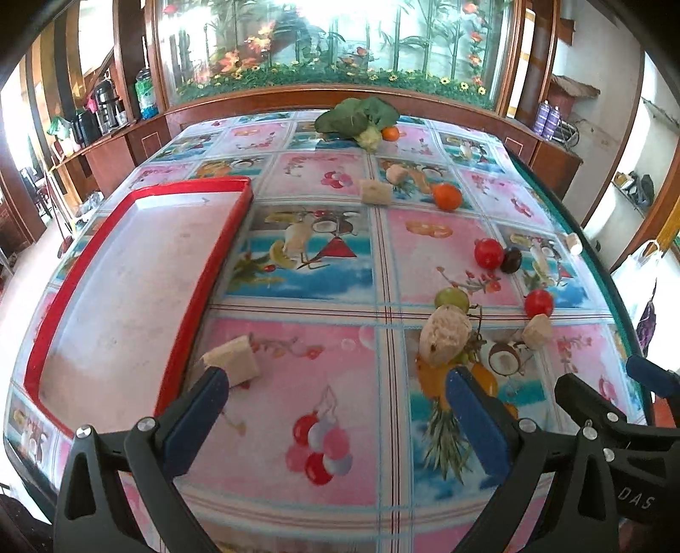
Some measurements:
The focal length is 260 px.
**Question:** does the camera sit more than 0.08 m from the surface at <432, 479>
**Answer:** yep

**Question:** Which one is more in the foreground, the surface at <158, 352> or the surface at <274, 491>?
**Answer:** the surface at <274, 491>

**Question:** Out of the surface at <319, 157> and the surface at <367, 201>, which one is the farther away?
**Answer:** the surface at <319, 157>

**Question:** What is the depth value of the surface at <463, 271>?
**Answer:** about 0.223 m

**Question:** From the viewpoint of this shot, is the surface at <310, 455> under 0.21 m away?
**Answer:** yep

